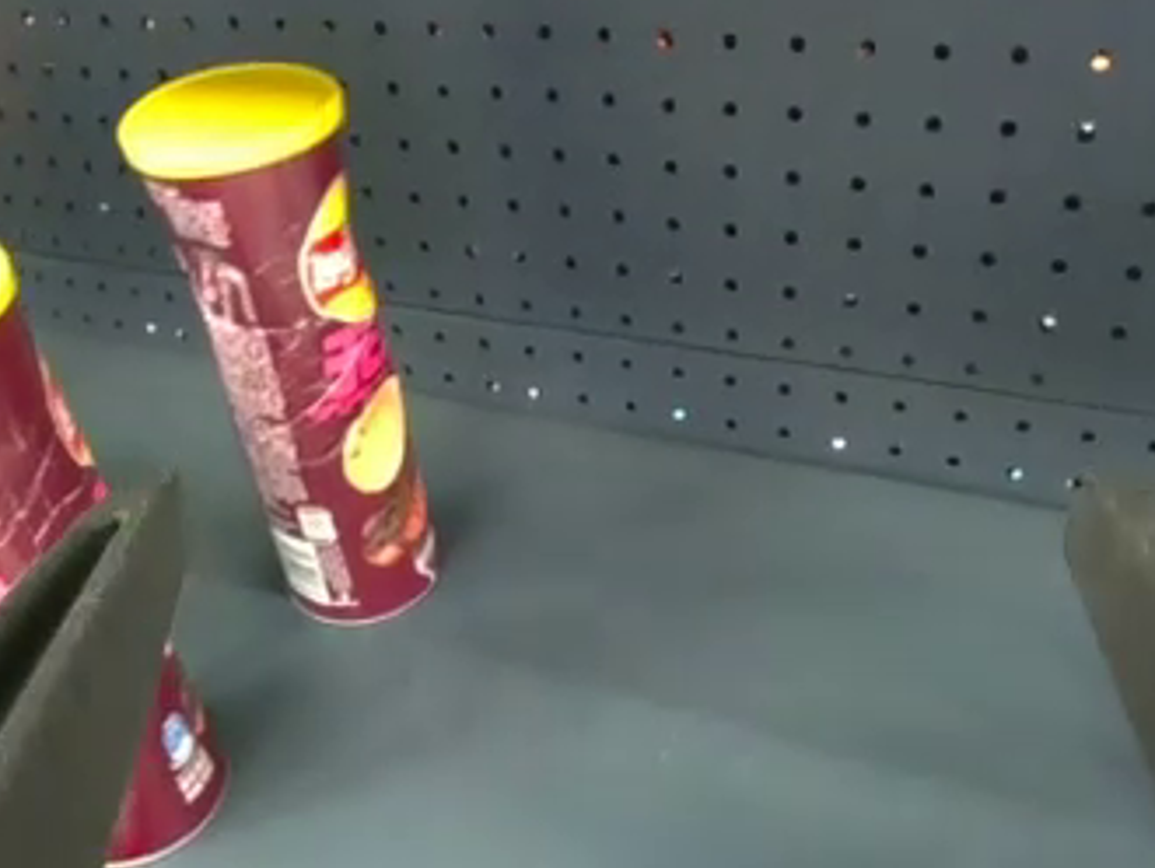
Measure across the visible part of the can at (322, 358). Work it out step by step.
Physical size ≈ 20.8 cm
Endpoints: (214, 72), (414, 599)
Size in the image = sqrt((414 - 214)^2 + (599 - 72)^2) = 564 px
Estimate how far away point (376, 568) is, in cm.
44.9
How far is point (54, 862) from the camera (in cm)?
8.8
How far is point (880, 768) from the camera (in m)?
0.385
